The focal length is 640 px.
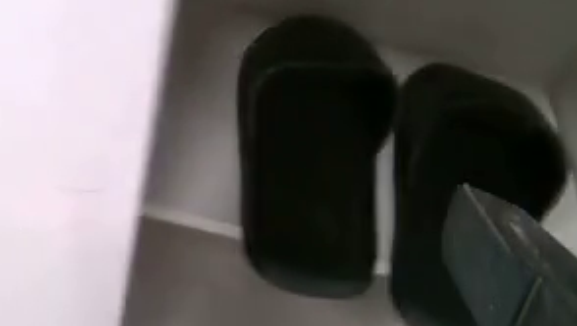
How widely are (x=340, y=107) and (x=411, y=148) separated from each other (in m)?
0.05

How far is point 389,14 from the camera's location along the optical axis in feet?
1.65

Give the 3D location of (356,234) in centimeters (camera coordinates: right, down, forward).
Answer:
(3.3, 3.7, 33.9)

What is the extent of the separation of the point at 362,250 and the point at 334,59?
0.379 ft

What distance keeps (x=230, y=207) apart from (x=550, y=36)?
0.910 feet

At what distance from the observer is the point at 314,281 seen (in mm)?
321

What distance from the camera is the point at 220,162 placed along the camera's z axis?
15.04 inches

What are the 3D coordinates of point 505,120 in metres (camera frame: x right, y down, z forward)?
(0.112, -0.021, 0.372)

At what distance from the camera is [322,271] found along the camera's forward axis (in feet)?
1.05

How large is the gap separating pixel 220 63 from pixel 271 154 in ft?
0.38

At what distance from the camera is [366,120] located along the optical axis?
38.2 centimetres

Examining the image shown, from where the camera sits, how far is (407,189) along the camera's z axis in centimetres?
35.1

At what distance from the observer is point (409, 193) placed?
35.0 cm

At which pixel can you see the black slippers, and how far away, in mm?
[369,162], 369 mm

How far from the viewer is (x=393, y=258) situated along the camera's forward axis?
0.34 metres
